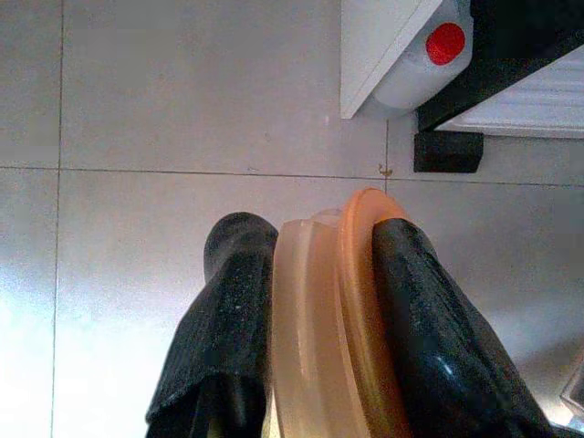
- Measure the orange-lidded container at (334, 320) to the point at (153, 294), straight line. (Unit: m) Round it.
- My estimate is 0.63 m.
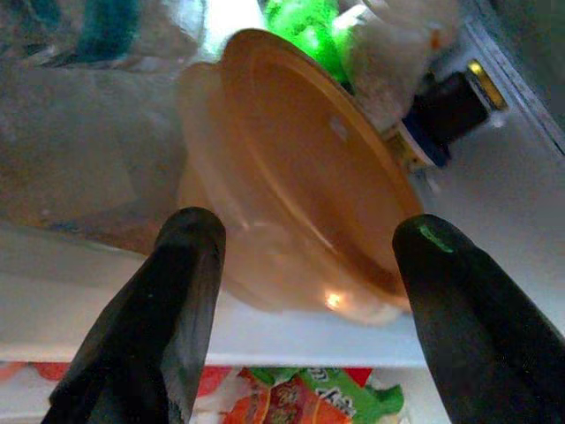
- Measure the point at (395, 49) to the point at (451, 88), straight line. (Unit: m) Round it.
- My estimate is 0.11 m.
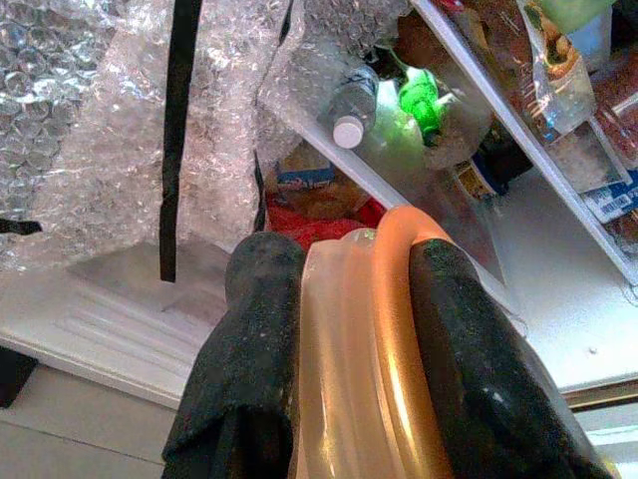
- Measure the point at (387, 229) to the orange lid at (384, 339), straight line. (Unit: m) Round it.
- My estimate is 0.03 m.
